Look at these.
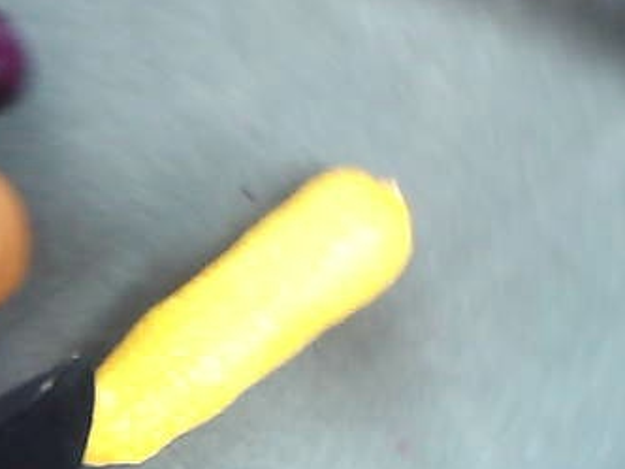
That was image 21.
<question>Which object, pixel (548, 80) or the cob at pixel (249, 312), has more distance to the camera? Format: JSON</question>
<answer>{"estimate": "pixel (548, 80)"}</answer>
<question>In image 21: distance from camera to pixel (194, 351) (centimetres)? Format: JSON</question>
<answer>{"estimate_cm": 27.3}</answer>
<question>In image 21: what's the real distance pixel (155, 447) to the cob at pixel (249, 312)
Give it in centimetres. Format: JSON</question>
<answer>{"estimate_cm": 5.2}</answer>
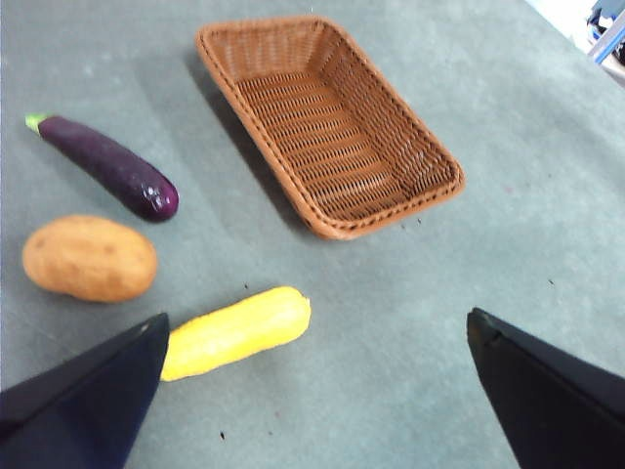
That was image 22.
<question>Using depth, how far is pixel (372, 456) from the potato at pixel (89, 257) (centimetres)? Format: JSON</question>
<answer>{"estimate_cm": 26.1}</answer>
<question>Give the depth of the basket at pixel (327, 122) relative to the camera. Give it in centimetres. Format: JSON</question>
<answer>{"estimate_cm": 54.3}</answer>
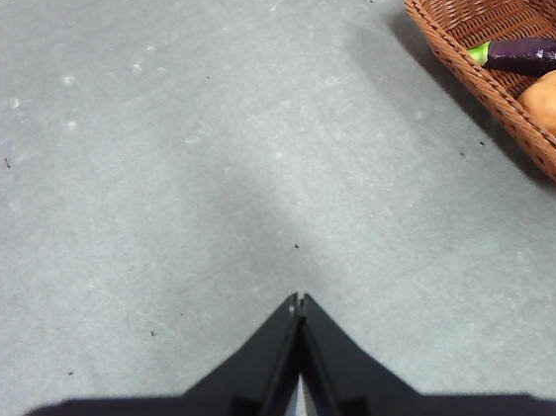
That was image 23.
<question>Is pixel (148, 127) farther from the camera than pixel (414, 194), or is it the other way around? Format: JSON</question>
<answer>{"estimate": "pixel (148, 127)"}</answer>
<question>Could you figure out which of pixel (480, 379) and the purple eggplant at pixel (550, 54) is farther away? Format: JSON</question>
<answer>{"estimate": "purple eggplant at pixel (550, 54)"}</answer>
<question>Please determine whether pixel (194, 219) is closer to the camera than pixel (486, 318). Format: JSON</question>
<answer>{"estimate": false}</answer>
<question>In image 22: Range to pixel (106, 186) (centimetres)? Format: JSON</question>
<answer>{"estimate_cm": 39.9}</answer>
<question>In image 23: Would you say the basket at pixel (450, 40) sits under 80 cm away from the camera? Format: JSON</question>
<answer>{"estimate": true}</answer>
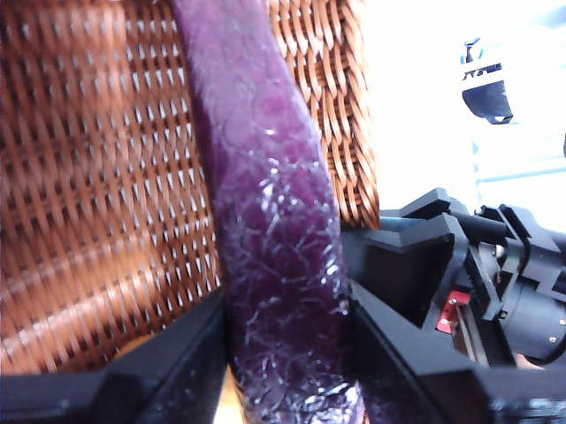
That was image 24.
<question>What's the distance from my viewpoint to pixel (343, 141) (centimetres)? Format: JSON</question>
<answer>{"estimate_cm": 22.5}</answer>
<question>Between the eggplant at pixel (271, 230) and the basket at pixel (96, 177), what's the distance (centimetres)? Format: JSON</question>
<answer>{"estimate_cm": 12.4}</answer>
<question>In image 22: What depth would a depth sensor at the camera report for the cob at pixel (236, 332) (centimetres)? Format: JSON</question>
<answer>{"estimate_cm": 33.4}</answer>
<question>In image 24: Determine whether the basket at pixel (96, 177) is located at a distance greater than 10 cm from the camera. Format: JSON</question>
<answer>{"estimate": true}</answer>
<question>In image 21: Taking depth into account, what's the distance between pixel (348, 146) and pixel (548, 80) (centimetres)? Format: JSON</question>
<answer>{"estimate_cm": 9.3}</answer>
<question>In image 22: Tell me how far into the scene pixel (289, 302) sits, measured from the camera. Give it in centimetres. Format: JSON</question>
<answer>{"estimate_cm": 35.7}</answer>
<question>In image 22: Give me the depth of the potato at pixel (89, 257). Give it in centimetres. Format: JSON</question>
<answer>{"estimate_cm": 31.7}</answer>
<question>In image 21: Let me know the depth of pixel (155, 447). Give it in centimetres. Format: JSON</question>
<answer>{"estimate_cm": 27.8}</answer>
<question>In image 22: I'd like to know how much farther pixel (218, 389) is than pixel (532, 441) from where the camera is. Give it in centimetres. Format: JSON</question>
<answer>{"estimate_cm": 24.3}</answer>
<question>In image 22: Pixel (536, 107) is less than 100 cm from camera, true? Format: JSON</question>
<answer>{"estimate": true}</answer>
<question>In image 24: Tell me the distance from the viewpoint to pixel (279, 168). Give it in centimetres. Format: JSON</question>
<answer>{"estimate_cm": 9.1}</answer>
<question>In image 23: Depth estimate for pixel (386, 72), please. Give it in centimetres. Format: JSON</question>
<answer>{"estimate_cm": 50.6}</answer>
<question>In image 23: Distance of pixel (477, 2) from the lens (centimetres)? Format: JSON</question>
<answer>{"estimate_cm": 51.9}</answer>
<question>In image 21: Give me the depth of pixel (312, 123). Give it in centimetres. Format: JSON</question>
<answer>{"estimate_cm": 34.6}</answer>
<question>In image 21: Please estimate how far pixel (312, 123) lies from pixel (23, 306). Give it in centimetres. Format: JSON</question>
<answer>{"estimate_cm": 12.8}</answer>
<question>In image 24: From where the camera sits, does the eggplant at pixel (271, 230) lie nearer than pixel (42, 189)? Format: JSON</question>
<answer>{"estimate": true}</answer>
